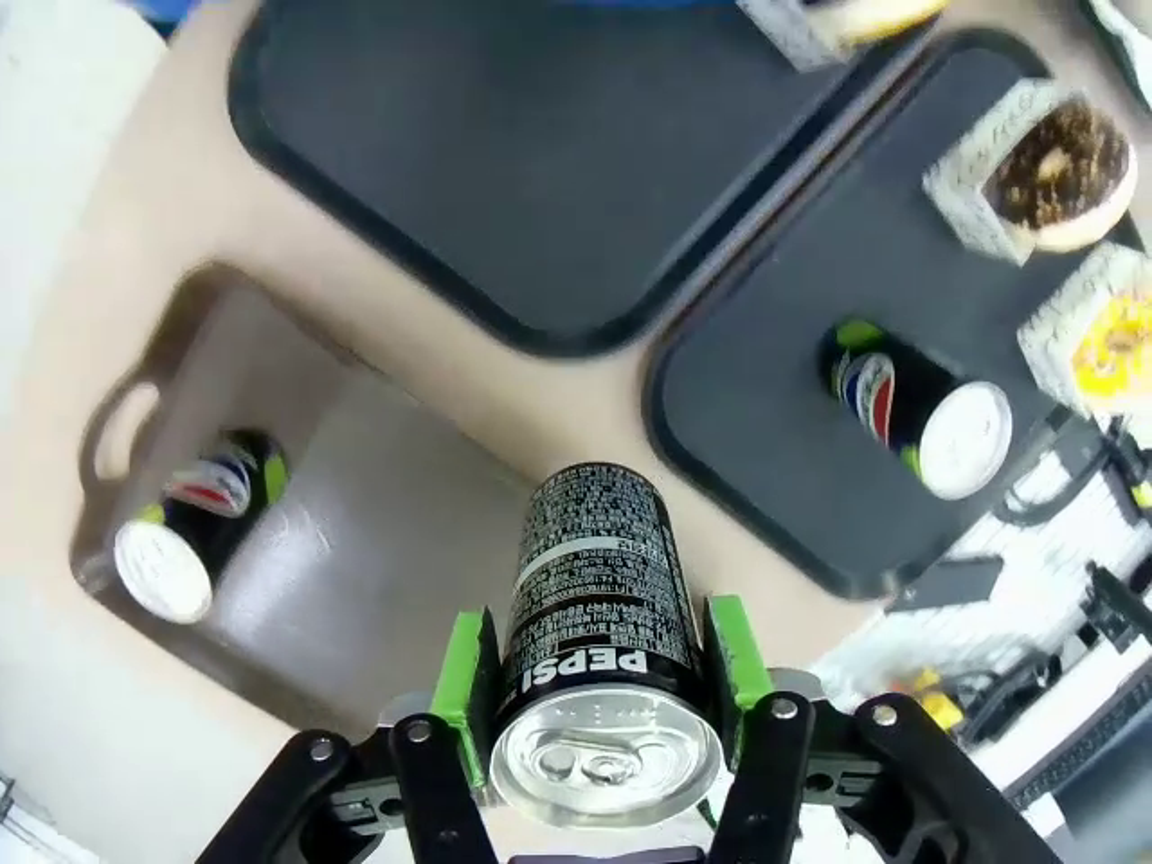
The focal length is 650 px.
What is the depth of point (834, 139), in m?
0.294
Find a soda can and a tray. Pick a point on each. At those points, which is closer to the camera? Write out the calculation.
Soda can: at (605, 746), depth ≈ 11.7 cm
Tray: at (742, 418), depth ≈ 36.0 cm
Depths: 11.7 < 36.0
Closer to the camera: soda can
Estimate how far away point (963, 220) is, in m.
0.298
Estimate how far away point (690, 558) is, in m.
0.402
